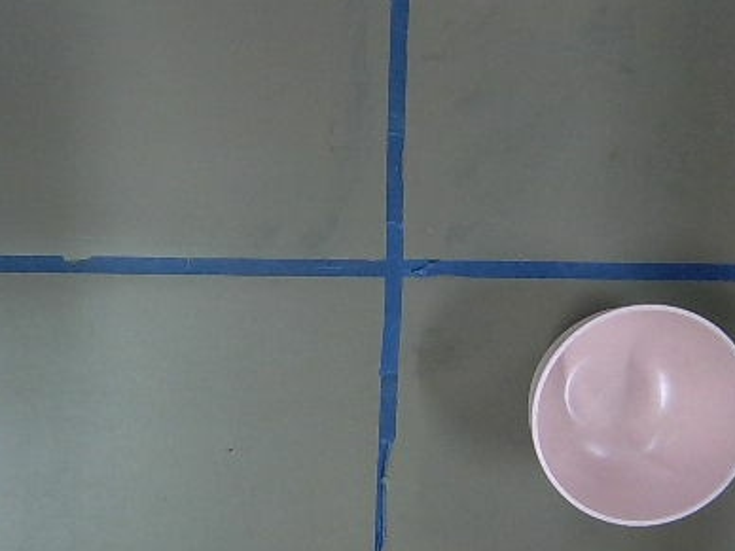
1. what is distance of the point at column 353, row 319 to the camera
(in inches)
about 20.1in
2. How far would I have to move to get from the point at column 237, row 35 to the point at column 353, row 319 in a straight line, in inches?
about 6.8in
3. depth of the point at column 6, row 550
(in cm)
about 50.2cm
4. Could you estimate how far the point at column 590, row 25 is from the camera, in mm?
about 507mm
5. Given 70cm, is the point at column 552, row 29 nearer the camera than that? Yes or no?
yes
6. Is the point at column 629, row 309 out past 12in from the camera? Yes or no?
yes
